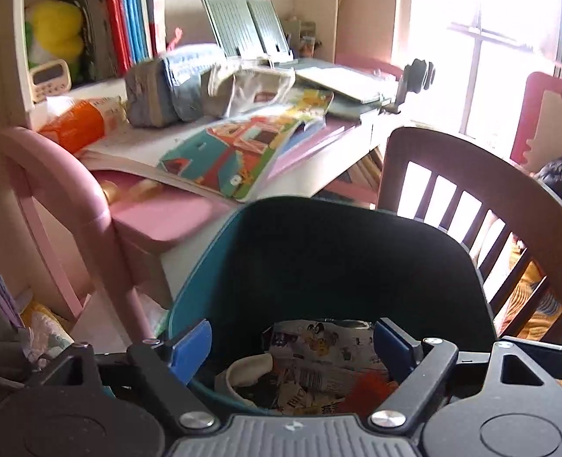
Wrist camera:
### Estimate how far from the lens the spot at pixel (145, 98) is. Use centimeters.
39.7 cm.

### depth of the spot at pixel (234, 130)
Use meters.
It's roughly 0.391 m from the lens.

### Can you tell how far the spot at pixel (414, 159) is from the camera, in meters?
The spot at pixel (414, 159) sits about 0.503 m away.

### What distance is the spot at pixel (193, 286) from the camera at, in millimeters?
Maybe 221 mm.

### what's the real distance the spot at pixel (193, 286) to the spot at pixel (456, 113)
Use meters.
The distance is about 2.930 m.

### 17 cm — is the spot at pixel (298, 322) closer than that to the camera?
no

